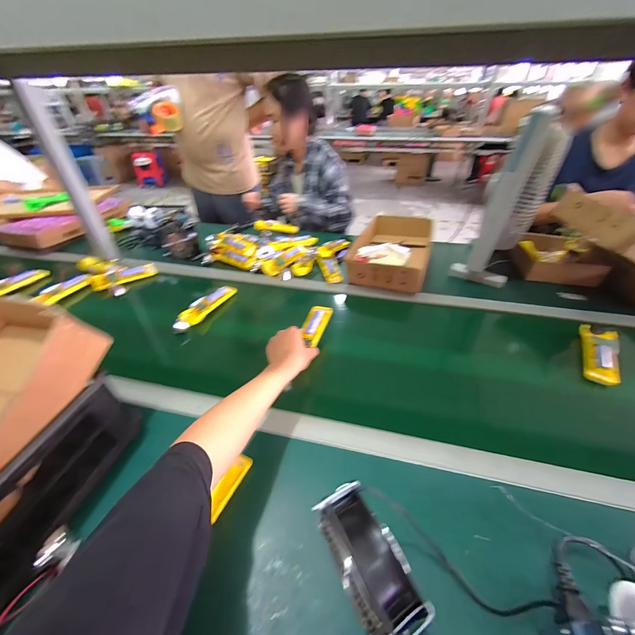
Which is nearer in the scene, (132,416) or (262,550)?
(262,550)

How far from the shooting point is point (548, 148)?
2.139 feet

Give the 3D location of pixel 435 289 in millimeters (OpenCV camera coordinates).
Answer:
(477, -112, 1144)

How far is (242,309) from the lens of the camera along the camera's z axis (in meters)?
1.972

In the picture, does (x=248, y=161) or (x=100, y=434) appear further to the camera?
(x=248, y=161)

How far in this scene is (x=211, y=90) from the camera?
3.551 ft

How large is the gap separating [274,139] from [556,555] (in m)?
1.347

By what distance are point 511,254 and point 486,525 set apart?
795 millimetres

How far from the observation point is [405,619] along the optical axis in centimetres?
23.7

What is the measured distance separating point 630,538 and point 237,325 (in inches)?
75.70

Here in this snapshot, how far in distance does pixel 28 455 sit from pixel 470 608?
1.748ft

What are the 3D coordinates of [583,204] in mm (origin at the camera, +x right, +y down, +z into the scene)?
(645, -275, 684)

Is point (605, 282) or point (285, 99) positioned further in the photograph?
point (285, 99)

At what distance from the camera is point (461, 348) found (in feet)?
3.337

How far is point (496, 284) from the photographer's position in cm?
79.7

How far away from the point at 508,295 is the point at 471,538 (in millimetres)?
758

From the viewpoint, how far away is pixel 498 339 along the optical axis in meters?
1.064

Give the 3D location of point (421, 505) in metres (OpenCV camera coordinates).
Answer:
(0.146, 0.264, 0.394)

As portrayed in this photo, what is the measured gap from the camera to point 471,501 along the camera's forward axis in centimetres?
39.6

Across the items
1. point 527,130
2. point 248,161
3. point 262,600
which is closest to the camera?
point 262,600

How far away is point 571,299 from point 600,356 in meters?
0.267

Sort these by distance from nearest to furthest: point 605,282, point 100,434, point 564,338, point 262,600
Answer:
point 262,600 → point 100,434 → point 605,282 → point 564,338

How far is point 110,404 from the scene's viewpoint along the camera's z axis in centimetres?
42.9
